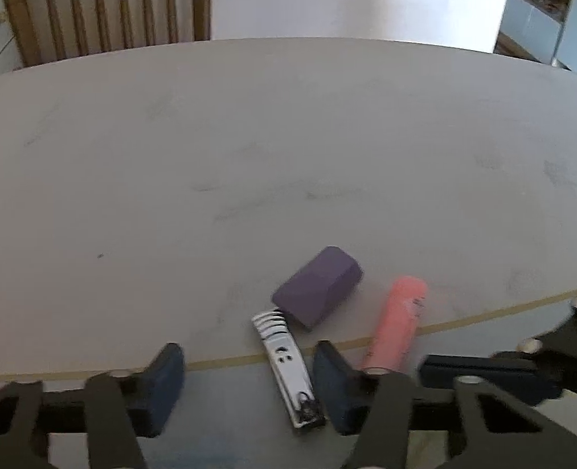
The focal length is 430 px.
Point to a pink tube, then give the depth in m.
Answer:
(395,323), 0.167 m

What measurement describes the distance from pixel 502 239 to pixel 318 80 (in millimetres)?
186

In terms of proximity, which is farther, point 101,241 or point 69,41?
point 69,41

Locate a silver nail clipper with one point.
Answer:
[289,380]

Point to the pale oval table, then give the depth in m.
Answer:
[196, 168], 0.242 m

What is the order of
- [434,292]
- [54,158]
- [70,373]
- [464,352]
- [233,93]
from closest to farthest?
[70,373]
[464,352]
[434,292]
[54,158]
[233,93]

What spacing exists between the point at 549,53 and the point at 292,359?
108.80 inches

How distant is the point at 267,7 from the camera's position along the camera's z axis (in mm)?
936

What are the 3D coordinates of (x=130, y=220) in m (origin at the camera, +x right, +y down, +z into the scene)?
(-0.082, -0.008, 0.212)

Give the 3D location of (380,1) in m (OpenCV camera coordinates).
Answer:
(0.248, -0.601, 0.970)

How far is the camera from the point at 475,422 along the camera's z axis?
0.250 ft

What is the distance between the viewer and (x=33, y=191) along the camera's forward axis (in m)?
0.223

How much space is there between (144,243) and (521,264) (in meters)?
0.201

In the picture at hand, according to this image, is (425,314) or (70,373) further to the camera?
(425,314)

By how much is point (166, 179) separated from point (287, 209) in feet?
0.235

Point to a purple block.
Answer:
[318, 285]

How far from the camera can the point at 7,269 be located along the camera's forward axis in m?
0.186

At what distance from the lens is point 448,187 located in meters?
0.247

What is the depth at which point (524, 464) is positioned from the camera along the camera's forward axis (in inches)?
2.22

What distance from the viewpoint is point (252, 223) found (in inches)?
8.52

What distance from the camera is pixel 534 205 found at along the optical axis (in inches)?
9.64
